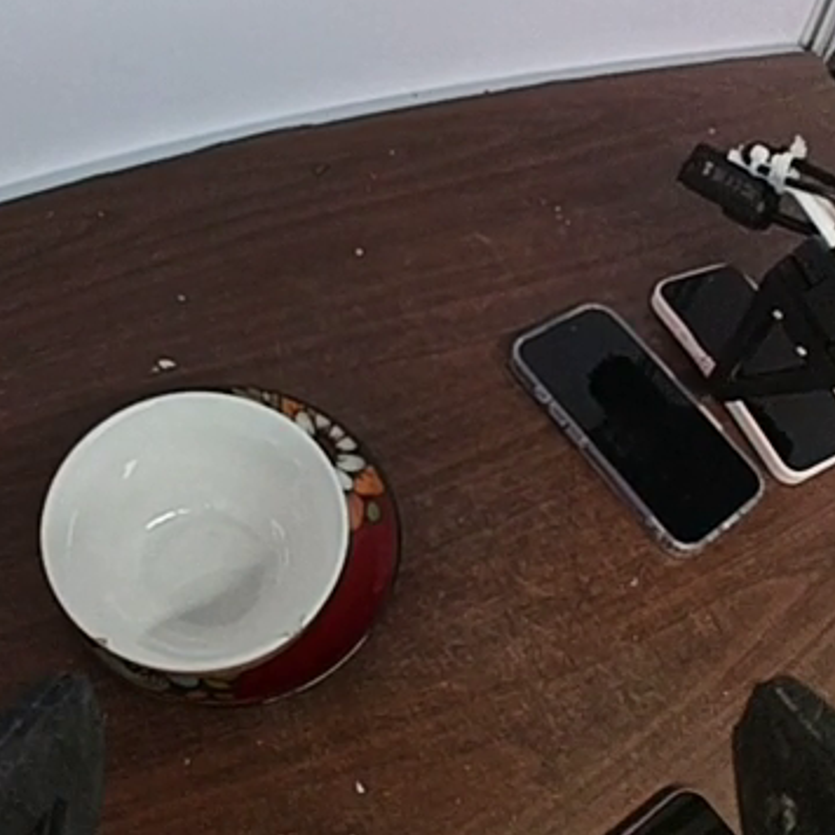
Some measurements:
Which way should the dark phone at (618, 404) slide to reach the farther side edge of the photo, right or left?
Answer: left
Would rotating the camera to the right push the dark phone further from the centre of view?
Answer: no
